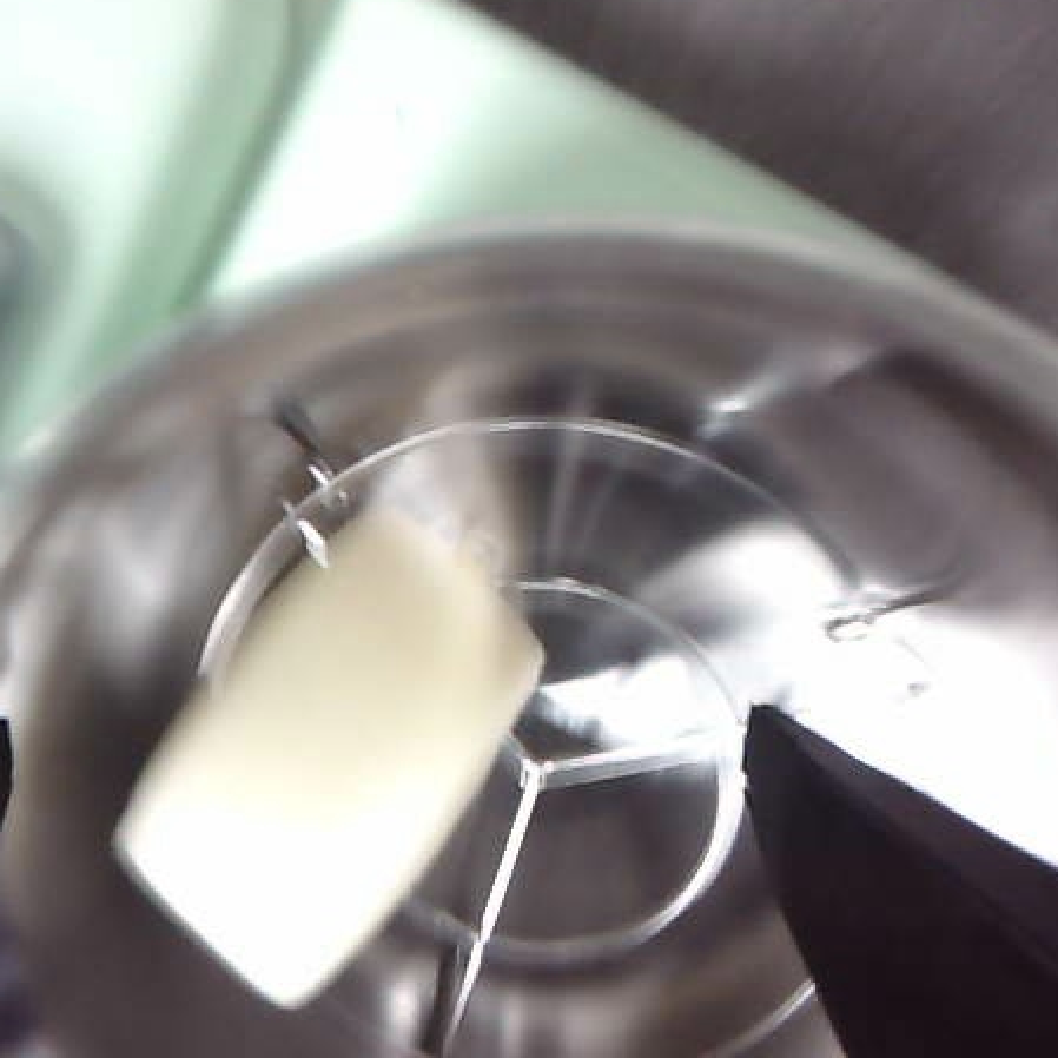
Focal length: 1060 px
Input: Please report the distance between the lens and the smooth bun.
(A) 25 inches
(B) 54 inches
(C) 5 inches
(D) 11 inches
Output: C
